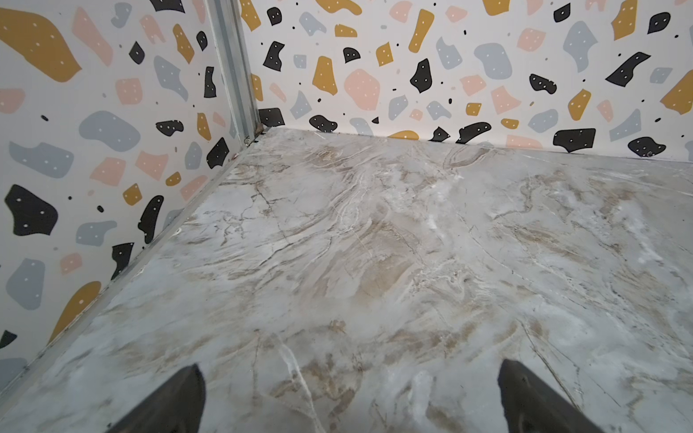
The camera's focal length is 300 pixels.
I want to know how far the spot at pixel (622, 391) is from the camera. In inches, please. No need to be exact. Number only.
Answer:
7
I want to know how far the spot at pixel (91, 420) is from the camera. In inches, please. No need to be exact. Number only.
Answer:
7
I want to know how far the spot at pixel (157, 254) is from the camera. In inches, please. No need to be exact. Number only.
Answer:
11
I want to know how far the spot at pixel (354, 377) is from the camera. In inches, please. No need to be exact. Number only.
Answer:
8
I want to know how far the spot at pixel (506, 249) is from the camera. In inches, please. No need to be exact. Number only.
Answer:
11
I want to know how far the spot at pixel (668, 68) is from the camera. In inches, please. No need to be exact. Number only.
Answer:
15
